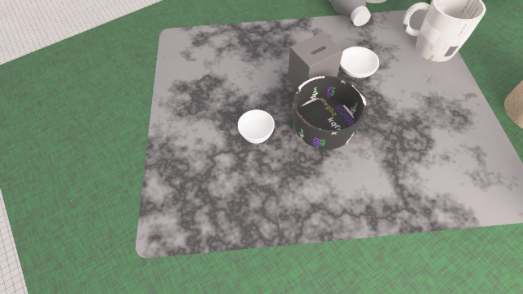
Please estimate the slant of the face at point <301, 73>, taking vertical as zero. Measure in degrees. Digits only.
0
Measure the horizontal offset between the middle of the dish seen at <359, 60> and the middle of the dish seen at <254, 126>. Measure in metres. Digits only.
0.209
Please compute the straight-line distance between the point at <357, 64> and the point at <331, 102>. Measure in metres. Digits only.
0.098
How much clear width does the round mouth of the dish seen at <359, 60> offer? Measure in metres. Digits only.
0.060
